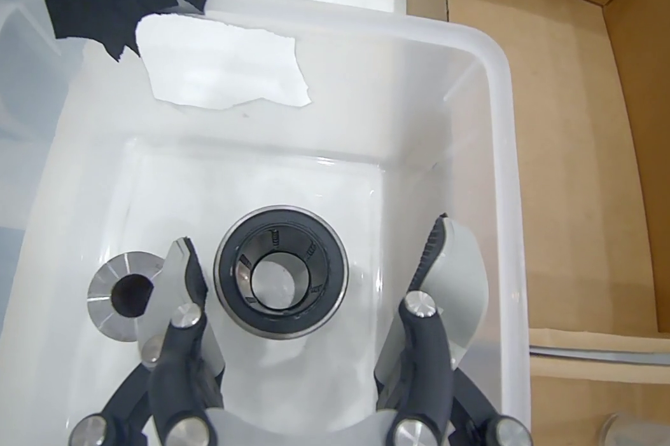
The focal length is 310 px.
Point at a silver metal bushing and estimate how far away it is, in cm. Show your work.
Pixel: (126, 295)
Opposite edges: (104, 335), (134, 252)
Size in pixels = √((134 − 104)² + (335 − 252)²) = 88 px
Physical size ≈ 3.6 cm
Depth = focal length × physical size ÷ size in pixels = 310 × 3.6 ÷ 88 = 12.7 cm
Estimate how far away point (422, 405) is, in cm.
6.4
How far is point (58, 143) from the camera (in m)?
0.183
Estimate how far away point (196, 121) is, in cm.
17.9
